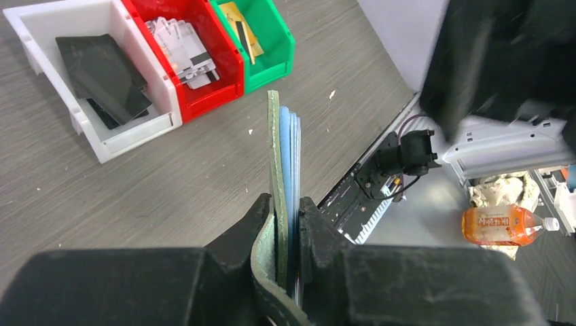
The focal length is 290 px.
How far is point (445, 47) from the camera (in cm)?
16.3
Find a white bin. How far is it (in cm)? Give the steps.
Position in the image: (43, 22)
Opposite edges: (56, 90), (142, 36)
Size in the image = √((142 - 56)² + (90 - 36)²) = 102 px
Actual size ≈ 12.4 cm
Distance from the camera = focal length × actual size / size in the image = 290 × 12.4 / 102 = 35.3 cm
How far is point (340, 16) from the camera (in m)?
0.737
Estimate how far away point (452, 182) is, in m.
0.860
